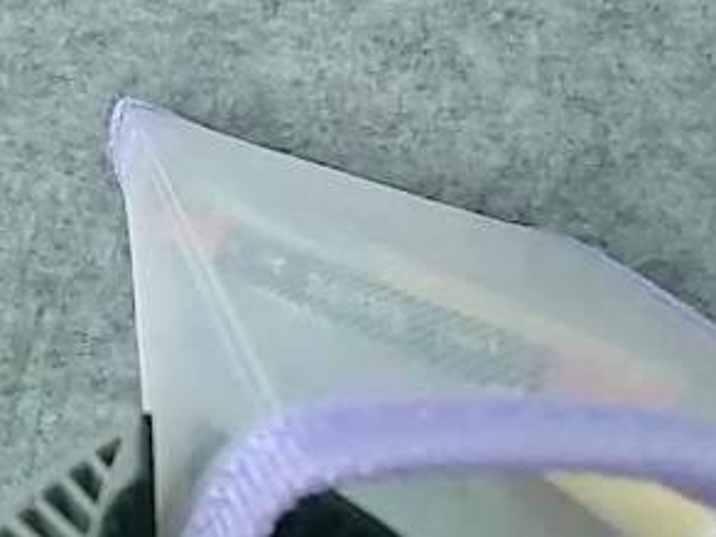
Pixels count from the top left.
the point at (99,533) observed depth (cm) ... 11
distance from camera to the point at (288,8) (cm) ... 33
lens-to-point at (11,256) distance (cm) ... 30
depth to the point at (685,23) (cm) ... 34
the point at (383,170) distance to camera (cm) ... 32
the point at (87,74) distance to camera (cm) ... 31
